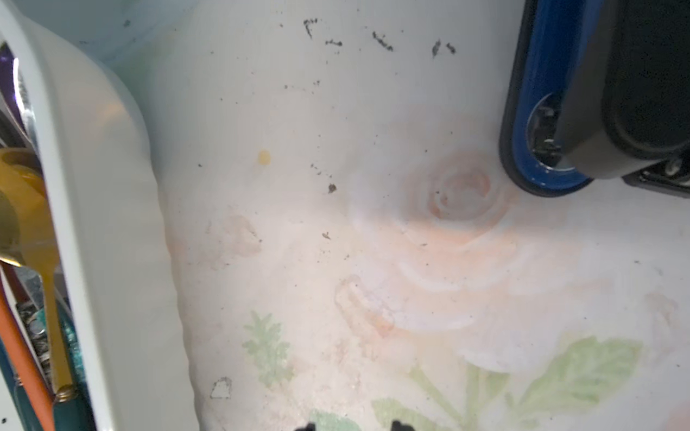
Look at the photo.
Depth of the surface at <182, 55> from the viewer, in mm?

163 millimetres

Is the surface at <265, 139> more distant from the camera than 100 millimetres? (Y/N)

Y

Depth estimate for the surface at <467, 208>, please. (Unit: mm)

159 millimetres

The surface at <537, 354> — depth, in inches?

6.4 inches

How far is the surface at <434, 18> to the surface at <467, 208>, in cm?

7.5 centimetres

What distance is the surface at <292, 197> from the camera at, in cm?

16.5 centimetres

